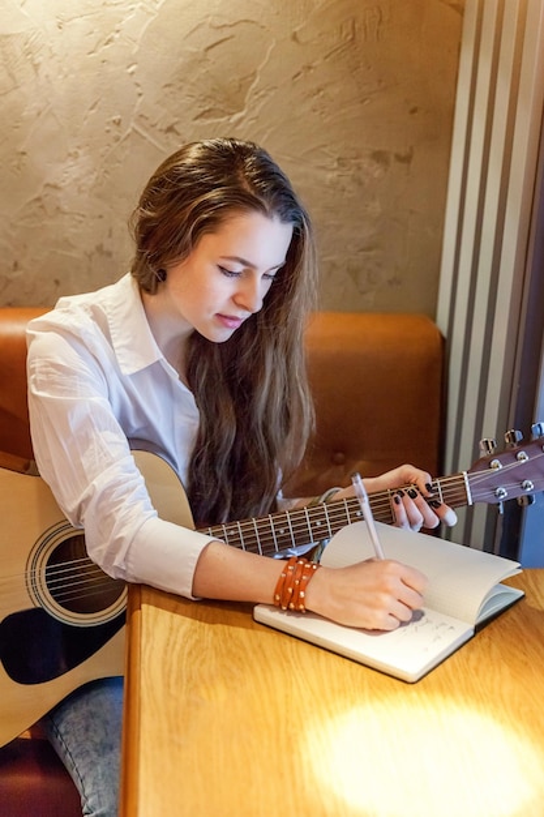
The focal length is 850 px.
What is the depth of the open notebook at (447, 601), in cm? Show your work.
Endpoints: (253, 617), (523, 595)
Real size ≈ 32.3 cm
Apparent size = √((523 - 253)² + (617 - 595)²) = 271 px
Distance from the camera = focal length · real size / apparent size = 850 · 32.3 / 271 = 101.3 cm
